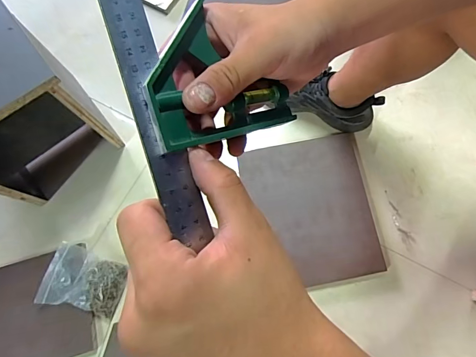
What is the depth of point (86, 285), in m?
0.68
